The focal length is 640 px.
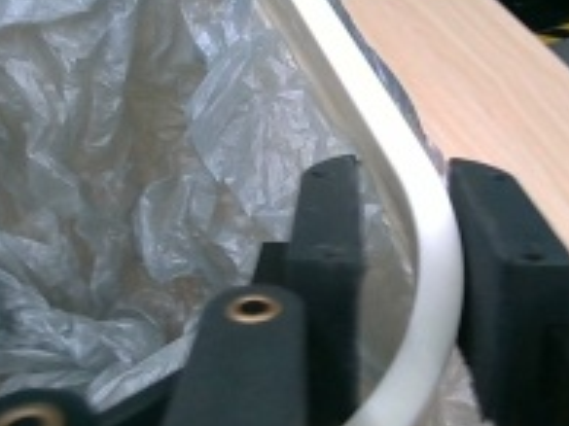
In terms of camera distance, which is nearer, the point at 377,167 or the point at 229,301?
the point at 229,301

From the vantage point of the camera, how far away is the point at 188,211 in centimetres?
19.7

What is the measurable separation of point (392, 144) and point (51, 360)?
13.0 centimetres

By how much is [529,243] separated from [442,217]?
0.67 inches

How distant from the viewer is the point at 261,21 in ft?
0.50

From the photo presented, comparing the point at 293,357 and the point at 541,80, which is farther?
the point at 541,80

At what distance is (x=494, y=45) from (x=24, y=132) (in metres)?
0.54

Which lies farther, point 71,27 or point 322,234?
point 71,27

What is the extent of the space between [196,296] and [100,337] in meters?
0.03

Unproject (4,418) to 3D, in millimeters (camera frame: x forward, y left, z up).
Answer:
(61, 25, -18)

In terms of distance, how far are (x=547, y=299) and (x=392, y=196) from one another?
0.103 feet

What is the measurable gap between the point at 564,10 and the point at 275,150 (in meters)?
1.74

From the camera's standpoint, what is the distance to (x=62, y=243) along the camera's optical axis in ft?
0.66

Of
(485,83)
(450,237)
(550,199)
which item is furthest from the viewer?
(485,83)

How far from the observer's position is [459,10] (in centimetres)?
65.3

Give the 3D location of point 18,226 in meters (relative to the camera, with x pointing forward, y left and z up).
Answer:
(0.199, 0.079, -0.003)

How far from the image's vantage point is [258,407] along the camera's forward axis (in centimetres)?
5.7

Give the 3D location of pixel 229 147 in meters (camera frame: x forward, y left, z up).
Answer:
(0.135, 0.011, 0.014)

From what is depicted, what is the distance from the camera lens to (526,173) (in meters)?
0.52

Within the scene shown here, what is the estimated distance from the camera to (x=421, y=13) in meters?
0.65

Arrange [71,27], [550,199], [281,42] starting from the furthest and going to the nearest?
[550,199], [71,27], [281,42]

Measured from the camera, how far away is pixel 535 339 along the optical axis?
2.84 inches

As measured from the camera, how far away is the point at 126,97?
0.19 metres
